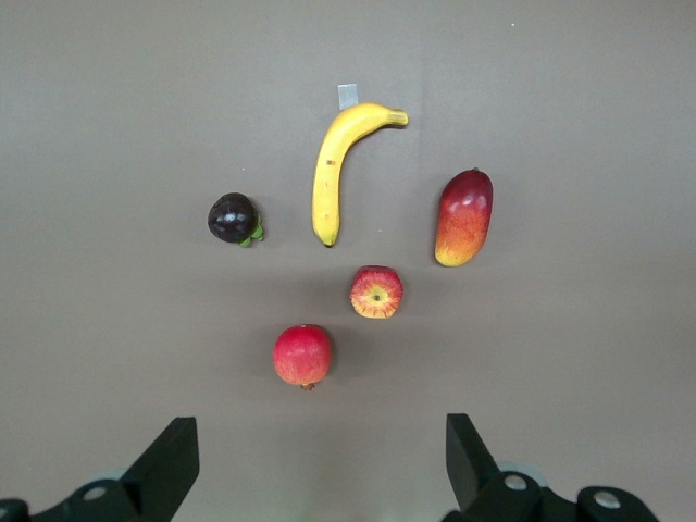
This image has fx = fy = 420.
Q: What's the left/right, up/down, in/out move that gets the jaws onto the banana? Use a full sentence.
A: I can touch the banana with my fingertips by moving 0.8 inches to the right, 8.1 inches up and 14.0 inches forward.
Q: left/right distance from the fingertips to the uniformly red round fruit located at (302, 347)
Use a full sentence.
A: For the fingers to line up with the uniformly red round fruit located at (302, 347), the hand should shift 2.0 inches to the left.
Q: The apple located at (377, 288) sideways from the fingers: how far? Use a full sentence.
A: The side offset from the fingertips to the apple located at (377, 288) works out to 1.6 inches to the right.
